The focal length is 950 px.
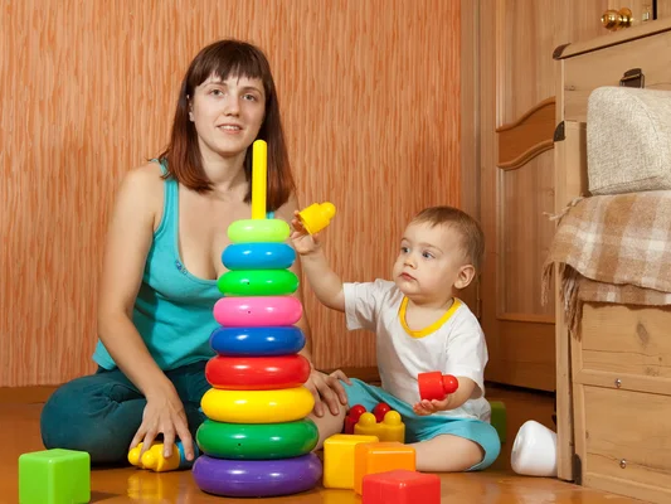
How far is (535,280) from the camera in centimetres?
267

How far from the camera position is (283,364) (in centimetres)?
137

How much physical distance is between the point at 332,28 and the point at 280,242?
161cm

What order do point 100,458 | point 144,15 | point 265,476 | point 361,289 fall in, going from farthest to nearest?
point 144,15, point 361,289, point 100,458, point 265,476

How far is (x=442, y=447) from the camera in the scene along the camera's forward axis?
1594 millimetres

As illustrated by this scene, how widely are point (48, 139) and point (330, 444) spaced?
142 centimetres

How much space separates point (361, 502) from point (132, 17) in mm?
1721

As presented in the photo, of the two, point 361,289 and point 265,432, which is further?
point 361,289

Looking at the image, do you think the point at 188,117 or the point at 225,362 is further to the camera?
the point at 188,117

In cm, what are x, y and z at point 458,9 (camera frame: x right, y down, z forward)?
(39, -77, 304)

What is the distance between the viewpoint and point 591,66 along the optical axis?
1.64 metres

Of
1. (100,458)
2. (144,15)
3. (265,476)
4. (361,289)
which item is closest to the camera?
(265,476)

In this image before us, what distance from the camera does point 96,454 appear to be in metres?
1.59

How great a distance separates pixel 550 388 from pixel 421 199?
75 centimetres

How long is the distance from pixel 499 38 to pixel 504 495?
1.76 m

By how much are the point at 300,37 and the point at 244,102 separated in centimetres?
113

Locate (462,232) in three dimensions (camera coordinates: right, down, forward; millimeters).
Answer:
(238, -36, 1785)

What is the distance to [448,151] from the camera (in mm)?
3045

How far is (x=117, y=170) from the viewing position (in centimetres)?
259

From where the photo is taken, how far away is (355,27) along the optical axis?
9.52ft

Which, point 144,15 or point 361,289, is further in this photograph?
point 144,15

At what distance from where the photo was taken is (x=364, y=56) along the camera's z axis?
292 cm

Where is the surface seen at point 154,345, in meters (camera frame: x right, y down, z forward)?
(-0.34, 0.18, 1.80)
